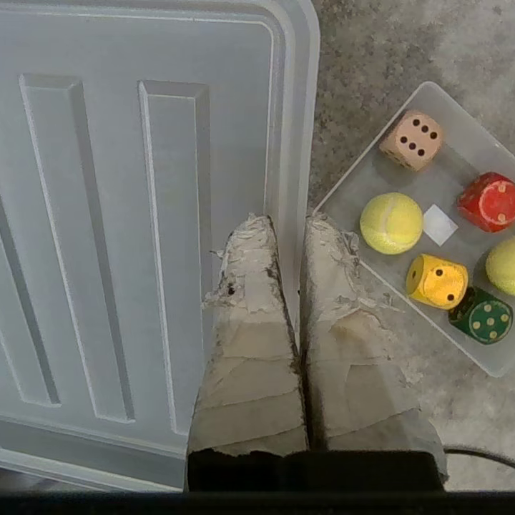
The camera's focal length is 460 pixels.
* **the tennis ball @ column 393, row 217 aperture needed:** 63 millimeters.
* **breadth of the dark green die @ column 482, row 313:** 57 millimeters.
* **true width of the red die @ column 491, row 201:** 56 millimeters.
